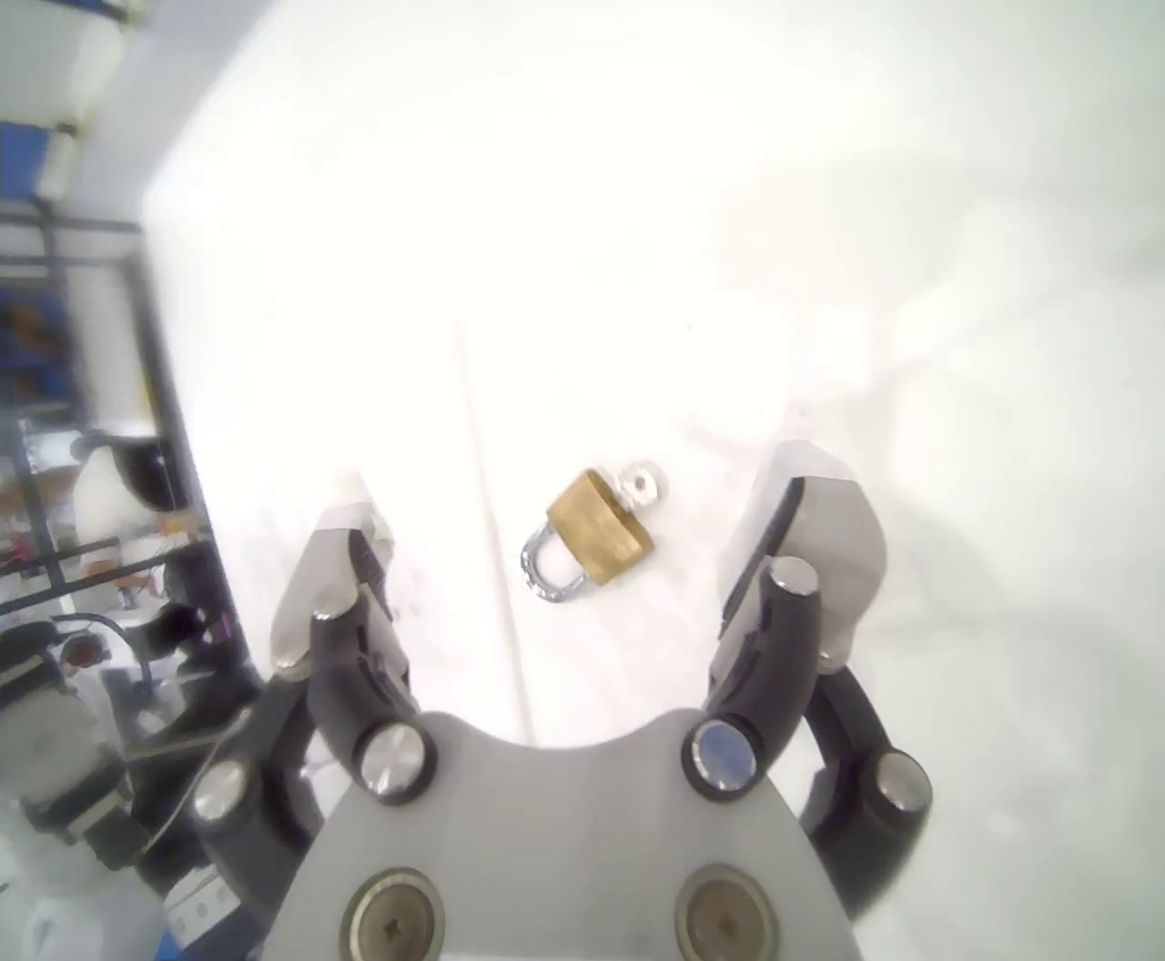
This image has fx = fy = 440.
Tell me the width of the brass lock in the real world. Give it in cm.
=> 4 cm
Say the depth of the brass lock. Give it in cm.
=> 19 cm
